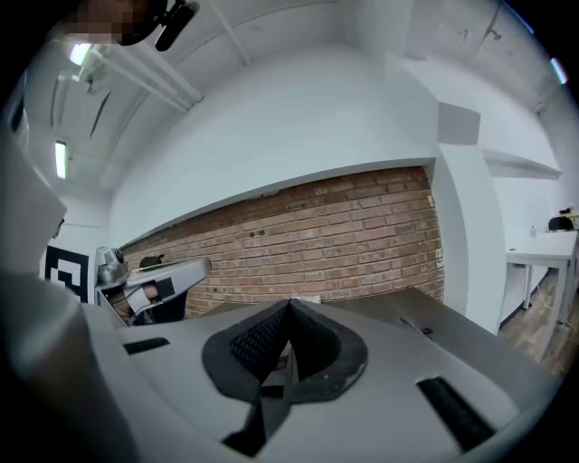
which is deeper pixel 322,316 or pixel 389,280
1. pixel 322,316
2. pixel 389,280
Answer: 2
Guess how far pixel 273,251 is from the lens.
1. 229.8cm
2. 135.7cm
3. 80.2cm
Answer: 3
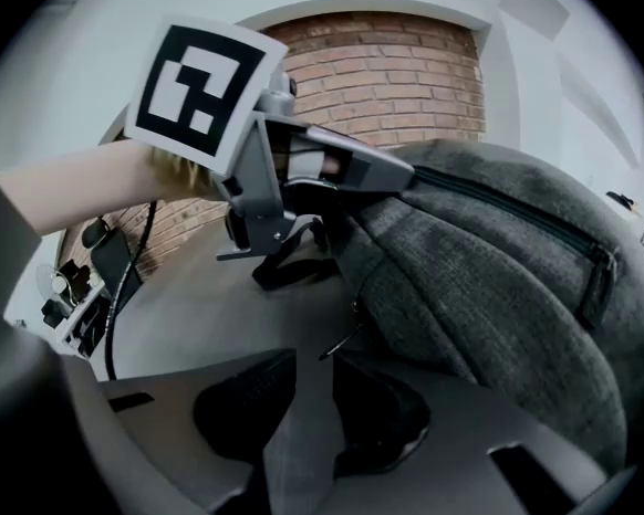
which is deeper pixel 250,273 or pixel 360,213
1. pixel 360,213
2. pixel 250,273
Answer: 2
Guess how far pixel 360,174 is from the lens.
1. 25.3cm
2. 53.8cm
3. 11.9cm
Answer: 3
